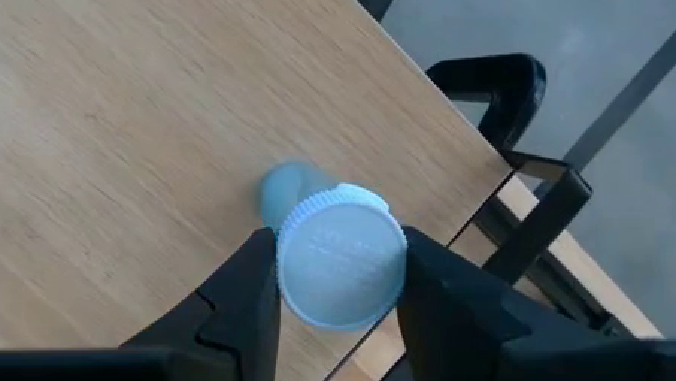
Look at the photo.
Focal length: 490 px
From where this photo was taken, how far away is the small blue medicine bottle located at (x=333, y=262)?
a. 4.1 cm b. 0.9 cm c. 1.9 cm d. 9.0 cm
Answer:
d
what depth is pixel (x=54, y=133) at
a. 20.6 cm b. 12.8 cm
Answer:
b
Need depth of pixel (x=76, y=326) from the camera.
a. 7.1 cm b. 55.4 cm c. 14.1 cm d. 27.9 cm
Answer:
c
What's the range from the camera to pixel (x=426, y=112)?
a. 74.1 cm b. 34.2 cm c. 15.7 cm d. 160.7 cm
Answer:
c
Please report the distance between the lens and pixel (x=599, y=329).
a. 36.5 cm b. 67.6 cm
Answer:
a
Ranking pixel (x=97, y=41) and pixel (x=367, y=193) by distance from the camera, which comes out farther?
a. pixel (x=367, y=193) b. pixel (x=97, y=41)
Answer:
b
